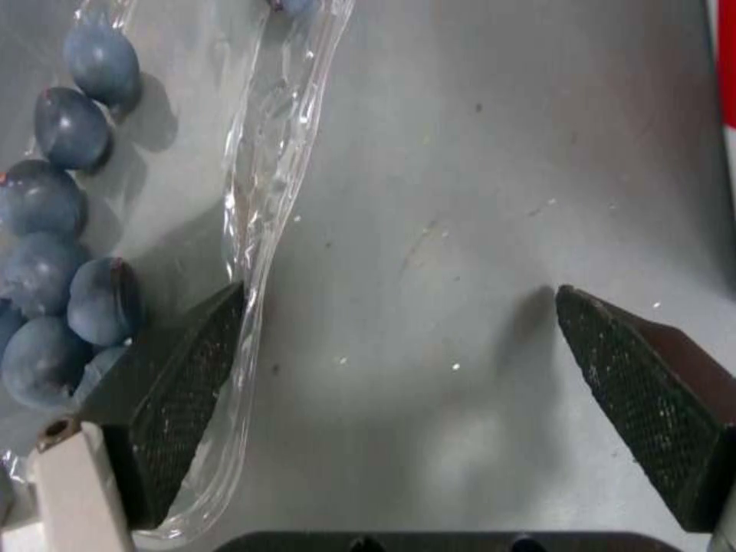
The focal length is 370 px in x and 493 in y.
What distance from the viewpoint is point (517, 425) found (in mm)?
118

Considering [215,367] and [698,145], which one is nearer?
[215,367]

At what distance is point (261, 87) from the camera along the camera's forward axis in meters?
0.136

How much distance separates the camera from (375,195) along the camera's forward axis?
5.12 inches

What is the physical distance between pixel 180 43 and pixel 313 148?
0.196 ft

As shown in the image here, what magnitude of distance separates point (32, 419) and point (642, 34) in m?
0.235

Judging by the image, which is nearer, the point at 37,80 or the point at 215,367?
the point at 215,367

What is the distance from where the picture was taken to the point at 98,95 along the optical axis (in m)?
0.119

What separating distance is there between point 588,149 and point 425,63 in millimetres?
64

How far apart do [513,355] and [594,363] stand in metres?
0.025

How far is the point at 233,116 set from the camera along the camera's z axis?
5.26 inches

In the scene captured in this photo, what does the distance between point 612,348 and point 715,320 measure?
6.3 centimetres

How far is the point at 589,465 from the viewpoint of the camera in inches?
4.58

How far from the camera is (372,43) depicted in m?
0.140

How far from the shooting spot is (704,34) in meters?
0.142

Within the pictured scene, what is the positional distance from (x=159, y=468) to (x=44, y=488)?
0.018 m

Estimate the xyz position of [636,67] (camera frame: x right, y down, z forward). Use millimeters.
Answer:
(102, -60, 140)

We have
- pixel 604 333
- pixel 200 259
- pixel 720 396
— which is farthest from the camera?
pixel 200 259

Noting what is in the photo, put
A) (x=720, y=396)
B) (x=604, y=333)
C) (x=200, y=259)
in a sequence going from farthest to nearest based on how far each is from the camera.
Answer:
(x=200, y=259)
(x=604, y=333)
(x=720, y=396)

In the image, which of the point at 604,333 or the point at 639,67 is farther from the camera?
the point at 639,67

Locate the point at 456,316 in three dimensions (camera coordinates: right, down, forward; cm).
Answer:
(2.9, 1.0, 12.4)

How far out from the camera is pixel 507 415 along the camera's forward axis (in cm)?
11.9

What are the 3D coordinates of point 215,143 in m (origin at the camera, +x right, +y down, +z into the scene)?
(-0.054, -0.036, 0.132)
